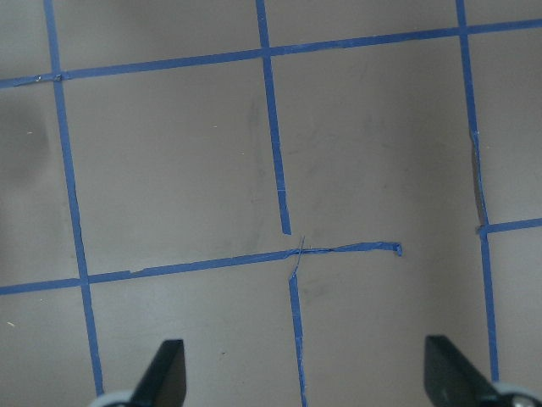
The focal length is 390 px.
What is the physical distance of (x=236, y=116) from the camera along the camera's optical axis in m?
0.461

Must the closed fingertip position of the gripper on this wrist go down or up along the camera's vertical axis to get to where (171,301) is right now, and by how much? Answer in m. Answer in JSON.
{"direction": "down", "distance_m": 0.058}

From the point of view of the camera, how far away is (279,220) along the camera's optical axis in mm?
471

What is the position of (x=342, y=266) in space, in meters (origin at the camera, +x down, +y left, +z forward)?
(0.075, -0.085, 0.477)

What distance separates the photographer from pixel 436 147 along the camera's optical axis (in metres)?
0.472

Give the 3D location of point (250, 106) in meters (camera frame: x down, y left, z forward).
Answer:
(-0.115, 0.026, 0.461)

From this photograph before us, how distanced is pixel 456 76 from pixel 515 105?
0.264 feet

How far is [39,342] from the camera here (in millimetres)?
468

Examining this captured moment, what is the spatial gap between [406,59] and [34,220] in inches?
18.76

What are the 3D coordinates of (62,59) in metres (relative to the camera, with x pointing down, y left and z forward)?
(-0.166, 0.241, 0.450)

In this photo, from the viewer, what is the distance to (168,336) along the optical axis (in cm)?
47.5

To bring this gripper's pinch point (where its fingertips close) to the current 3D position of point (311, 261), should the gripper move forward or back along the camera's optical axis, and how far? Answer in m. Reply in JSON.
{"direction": "forward", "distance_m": 0.315}

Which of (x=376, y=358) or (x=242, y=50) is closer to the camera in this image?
(x=242, y=50)

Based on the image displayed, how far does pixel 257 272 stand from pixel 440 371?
0.352 m

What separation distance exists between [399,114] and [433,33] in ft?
0.336

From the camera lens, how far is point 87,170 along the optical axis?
1.502 feet

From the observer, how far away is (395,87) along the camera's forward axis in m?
0.465

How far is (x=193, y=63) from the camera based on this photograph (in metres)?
0.456

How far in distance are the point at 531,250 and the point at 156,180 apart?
1.524 ft

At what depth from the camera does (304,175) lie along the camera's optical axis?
0.468 metres

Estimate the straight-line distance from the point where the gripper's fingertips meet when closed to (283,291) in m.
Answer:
0.319

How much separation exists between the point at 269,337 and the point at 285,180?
0.628 ft

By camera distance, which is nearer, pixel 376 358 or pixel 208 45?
pixel 208 45

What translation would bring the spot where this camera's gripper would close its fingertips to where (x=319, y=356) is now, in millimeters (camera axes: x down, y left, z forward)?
(128, -46, 322)
